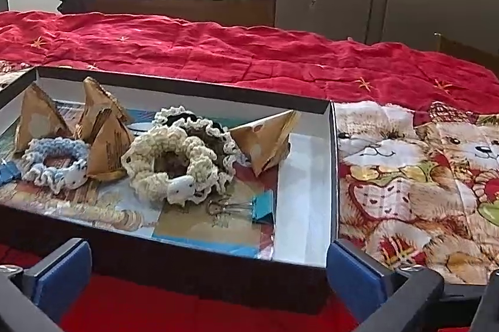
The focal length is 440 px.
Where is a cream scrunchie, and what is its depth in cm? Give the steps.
Position in the image: (152, 185)
Endpoints: (122, 166), (216, 166)
Apparent span = 216 − 122 = 94 px
Physical span ≈ 7.0 cm
Distance from the camera = focal length × physical span / apparent span = 440 × 7.0 / 94 = 32.8 cm
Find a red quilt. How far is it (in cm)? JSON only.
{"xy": [119, 321], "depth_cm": 23.9}
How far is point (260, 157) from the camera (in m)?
0.342
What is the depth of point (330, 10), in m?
1.410
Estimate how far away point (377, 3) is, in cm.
135.6
